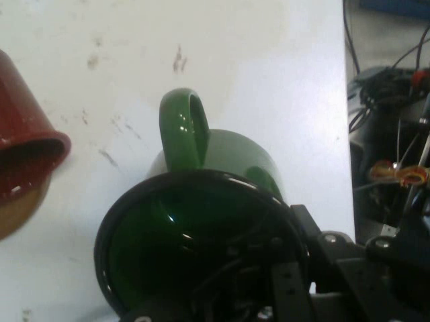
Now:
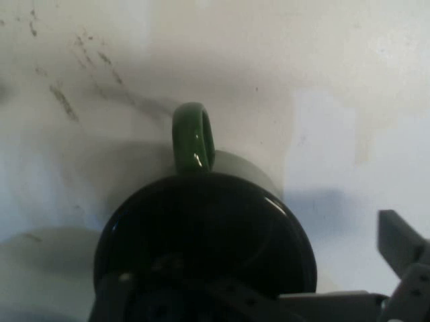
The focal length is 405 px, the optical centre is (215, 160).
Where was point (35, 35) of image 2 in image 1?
[86, 122]
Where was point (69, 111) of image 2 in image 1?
[112, 162]
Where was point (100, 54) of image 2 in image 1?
[125, 124]
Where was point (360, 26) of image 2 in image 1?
[267, 75]
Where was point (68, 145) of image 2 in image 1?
[114, 183]
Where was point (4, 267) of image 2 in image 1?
[83, 277]
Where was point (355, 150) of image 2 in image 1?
[287, 144]
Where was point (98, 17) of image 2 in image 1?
[120, 104]
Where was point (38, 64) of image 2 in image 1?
[90, 138]
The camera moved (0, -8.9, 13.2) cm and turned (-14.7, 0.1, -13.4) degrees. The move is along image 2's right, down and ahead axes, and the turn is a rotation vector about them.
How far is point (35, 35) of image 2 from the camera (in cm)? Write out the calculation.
Match in image 1: (86, 122)
Lens distortion: small
Without the rotation = (86, 122) rotated by (14.7, -0.1, 13.4) degrees = (102, -19)
Shift in x = 102 − 35 = 67 px
Pixels from centre = 102 − 215 = -113 px
Depth = (focal length × move right − pixels from centre × move ahead) ÷ shift = (405 × 0 − (-113) × 13.2) ÷ 67 = (0 − (-1491.6)) ÷ 67 = 1491.6 ÷ 67 = 22.3 cm
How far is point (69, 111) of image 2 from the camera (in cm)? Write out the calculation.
Match in image 1: (112, 162)
Lens distortion: small
Without the rotation = (112, 162) rotated by (14.7, -0.1, 13.4) degrees = (122, 31)
Shift in y = 31 − 111 = -80 px
Pixels from centre = 31 − 160 = -129 px
Depth = (focal length × move down − pixels from centre × move ahead) ÷ shift = (405 × (-8.9) − (-129) × 13.2) ÷ (-80) = (-3604.5 − (-1702.8)) ÷ (-80) = -1901.7 ÷ (-80) = 23.8 cm
